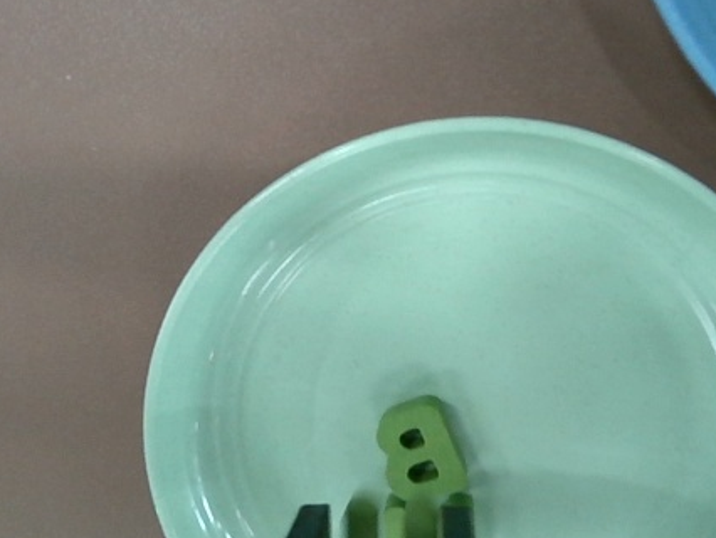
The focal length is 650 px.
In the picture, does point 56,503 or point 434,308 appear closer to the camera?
point 434,308

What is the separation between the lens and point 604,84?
0.585 feet

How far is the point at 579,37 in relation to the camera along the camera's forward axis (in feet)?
0.582

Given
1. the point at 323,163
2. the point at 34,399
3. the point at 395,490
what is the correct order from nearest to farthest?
1. the point at 323,163
2. the point at 395,490
3. the point at 34,399

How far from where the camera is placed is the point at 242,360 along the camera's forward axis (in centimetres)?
20.5

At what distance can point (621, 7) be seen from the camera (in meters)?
0.174

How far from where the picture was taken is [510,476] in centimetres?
20.1

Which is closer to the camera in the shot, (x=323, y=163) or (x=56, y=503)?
(x=323, y=163)

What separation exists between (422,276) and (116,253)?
9.9 cm

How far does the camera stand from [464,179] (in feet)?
0.591

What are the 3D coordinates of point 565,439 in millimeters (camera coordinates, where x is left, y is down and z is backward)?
(-65, 53, -195)

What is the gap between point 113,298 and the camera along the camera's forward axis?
0.220 metres

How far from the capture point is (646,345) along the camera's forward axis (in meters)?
0.184

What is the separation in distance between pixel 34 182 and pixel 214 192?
0.193 feet

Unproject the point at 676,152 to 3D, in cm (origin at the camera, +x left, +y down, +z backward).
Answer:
(-8.9, -3.3, -17.8)

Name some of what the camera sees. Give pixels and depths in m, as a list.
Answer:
- pale green plate (604,330): 0.186 m
- green letter (392,532): 0.178 m

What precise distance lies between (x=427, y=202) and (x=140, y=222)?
3.62 inches

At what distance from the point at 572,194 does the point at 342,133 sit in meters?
0.069
